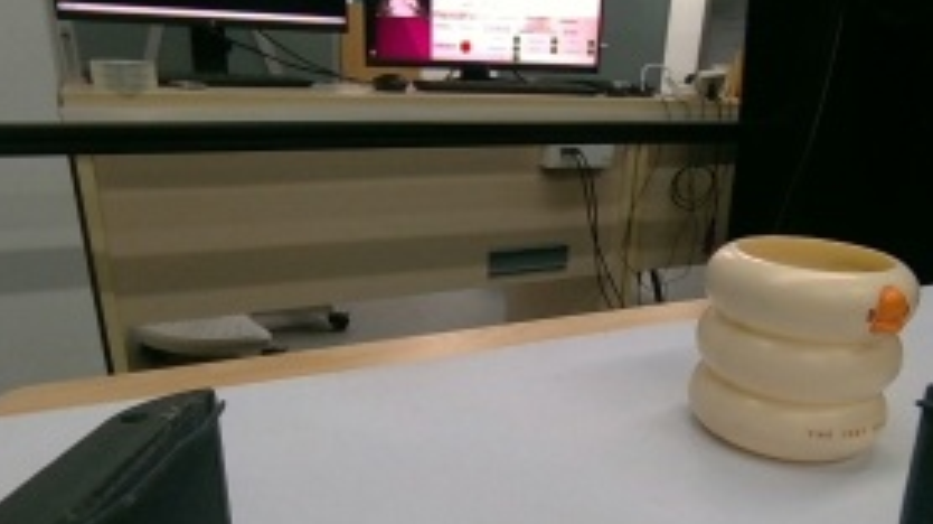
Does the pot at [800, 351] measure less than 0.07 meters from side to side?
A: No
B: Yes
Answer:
A
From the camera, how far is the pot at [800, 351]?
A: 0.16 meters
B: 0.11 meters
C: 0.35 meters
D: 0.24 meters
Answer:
C
